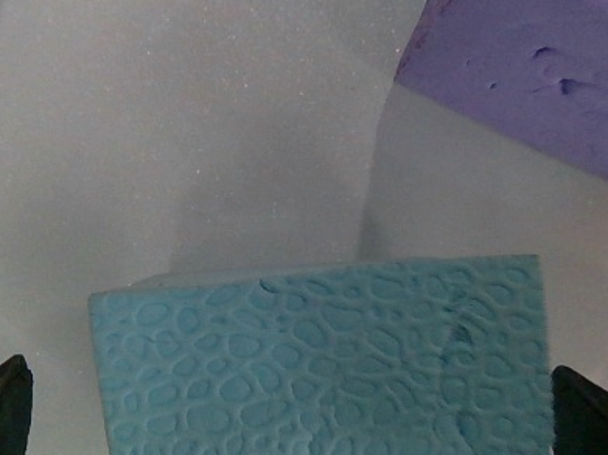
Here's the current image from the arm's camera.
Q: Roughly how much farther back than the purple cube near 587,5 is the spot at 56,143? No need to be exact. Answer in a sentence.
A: How much farther the spot at 56,143 is than the purple cube near 587,5 from the camera: 5 centimetres.
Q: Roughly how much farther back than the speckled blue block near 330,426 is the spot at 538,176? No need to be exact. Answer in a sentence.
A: How much farther the spot at 538,176 is than the speckled blue block near 330,426 from the camera: 7 centimetres.
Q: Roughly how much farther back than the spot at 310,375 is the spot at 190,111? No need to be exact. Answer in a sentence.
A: How much farther the spot at 190,111 is than the spot at 310,375 from the camera: 6 centimetres.
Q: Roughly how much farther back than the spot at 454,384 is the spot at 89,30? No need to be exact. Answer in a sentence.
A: How much farther the spot at 89,30 is than the spot at 454,384 from the camera: 6 centimetres.
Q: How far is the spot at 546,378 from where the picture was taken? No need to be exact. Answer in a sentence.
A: The camera's distance to the spot at 546,378 comes out to 8 centimetres.
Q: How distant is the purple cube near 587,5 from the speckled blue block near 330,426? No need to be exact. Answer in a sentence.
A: A string stretched from the speckled blue block near 330,426 to the purple cube near 587,5 would measure 6 centimetres.
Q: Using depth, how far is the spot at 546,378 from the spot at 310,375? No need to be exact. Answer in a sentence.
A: The 3D distance between the spot at 546,378 and the spot at 310,375 comes to 3 centimetres.
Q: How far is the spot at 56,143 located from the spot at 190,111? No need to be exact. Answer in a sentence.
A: distance from the spot at 56,143 to the spot at 190,111 is roughly 3 centimetres
